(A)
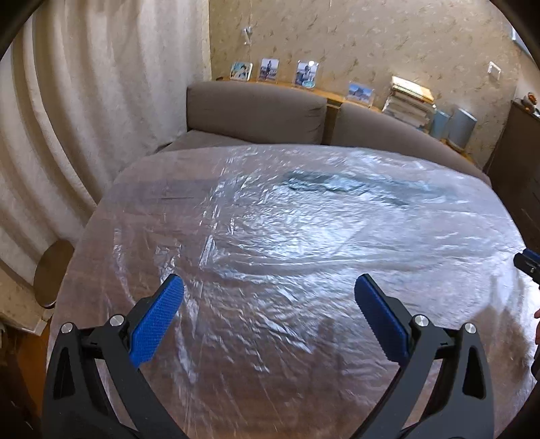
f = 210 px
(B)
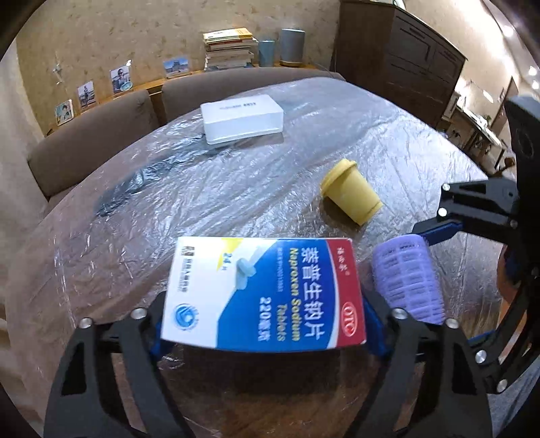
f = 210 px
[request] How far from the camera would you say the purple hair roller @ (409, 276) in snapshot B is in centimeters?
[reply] 8.4
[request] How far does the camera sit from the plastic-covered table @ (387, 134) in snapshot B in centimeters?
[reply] 22.2
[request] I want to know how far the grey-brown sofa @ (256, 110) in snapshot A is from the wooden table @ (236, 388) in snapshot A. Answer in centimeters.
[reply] 113.3
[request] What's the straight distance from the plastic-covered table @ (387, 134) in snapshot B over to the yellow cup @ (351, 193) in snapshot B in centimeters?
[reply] 16.5
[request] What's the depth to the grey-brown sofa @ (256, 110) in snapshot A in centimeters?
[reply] 100.0
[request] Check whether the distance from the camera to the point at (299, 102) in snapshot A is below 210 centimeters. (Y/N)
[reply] Y
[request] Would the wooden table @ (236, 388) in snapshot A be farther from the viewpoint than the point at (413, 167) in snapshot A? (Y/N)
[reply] N
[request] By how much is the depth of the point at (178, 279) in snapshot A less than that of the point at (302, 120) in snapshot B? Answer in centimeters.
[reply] 11.7
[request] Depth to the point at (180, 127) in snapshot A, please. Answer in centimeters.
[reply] 119.3
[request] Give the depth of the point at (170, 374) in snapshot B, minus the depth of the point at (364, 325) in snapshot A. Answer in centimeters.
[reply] -2.9
